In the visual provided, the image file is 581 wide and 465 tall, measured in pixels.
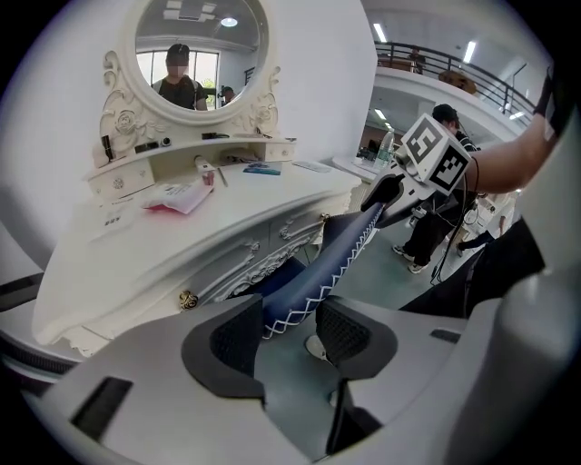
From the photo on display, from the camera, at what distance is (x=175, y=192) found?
0.637ft

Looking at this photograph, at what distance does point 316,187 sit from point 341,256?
0.957 ft

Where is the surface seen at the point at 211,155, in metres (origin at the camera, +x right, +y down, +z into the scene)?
(-0.281, -0.273, 0.420)

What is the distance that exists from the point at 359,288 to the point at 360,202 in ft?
2.20

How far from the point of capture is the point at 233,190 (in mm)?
278

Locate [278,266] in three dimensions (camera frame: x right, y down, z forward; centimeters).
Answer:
(-3.1, 10.7, 40.1)

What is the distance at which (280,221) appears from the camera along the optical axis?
30.6 cm

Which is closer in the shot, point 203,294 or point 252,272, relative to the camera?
point 203,294

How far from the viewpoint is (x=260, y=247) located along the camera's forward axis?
302mm

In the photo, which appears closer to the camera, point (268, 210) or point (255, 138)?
point (268, 210)

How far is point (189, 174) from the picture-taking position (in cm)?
32.9

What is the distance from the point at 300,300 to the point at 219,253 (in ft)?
0.57

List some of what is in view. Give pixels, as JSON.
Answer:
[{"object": "oval mirror", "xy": [201, 55]}]

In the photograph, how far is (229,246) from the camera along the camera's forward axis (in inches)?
8.65

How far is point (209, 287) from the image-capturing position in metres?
0.23

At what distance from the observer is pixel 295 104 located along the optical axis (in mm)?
545

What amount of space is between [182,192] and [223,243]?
124mm

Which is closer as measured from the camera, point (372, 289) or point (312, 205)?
point (312, 205)
